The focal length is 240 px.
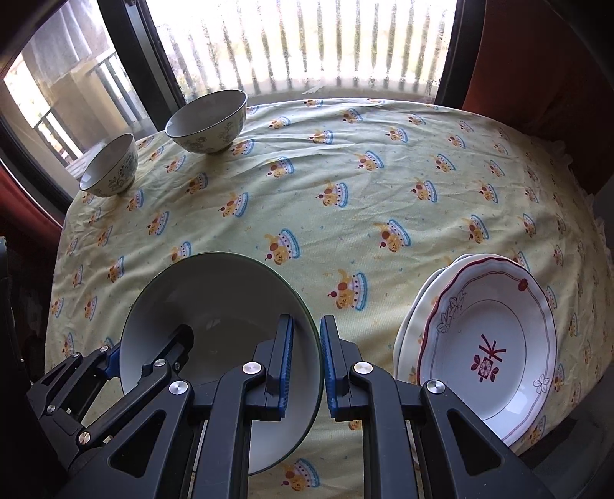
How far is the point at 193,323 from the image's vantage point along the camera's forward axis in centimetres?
13.9

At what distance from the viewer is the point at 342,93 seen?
5.028 feet

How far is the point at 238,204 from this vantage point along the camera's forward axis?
261mm

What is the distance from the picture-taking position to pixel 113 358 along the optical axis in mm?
101

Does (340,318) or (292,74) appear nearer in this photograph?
(340,318)

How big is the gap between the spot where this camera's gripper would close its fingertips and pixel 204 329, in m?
0.068

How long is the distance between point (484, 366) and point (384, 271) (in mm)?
137

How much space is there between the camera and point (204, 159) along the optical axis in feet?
1.018

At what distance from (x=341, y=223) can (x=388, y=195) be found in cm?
7.1

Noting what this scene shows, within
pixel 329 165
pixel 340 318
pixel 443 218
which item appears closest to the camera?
pixel 340 318

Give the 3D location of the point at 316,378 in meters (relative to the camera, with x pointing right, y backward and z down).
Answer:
(0.005, -0.098, 0.052)

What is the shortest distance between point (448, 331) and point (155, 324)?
0.210 meters

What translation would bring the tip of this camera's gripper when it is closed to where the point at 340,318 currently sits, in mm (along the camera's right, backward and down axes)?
(31, -78, 12)

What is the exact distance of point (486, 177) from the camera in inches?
10.47

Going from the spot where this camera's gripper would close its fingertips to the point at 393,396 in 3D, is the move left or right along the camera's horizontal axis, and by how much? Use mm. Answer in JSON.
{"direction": "right", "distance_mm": 27}

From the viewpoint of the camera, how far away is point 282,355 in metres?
0.087

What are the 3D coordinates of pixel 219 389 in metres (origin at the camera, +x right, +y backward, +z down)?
(-0.028, -0.067, 0.042)

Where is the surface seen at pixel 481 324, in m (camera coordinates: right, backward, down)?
(0.159, -0.164, 0.054)

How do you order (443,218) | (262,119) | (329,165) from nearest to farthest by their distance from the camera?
(443,218)
(329,165)
(262,119)

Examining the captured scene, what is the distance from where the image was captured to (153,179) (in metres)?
0.302

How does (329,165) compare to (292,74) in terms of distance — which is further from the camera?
(292,74)

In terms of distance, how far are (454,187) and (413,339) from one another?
0.733ft

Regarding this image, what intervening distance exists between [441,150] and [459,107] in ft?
1.144

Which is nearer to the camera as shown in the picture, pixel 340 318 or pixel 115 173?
pixel 340 318

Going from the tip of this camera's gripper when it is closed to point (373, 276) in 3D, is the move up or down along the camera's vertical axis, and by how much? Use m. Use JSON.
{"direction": "up", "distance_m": 0.024}

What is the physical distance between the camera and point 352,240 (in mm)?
237

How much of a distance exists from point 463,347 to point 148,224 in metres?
0.388
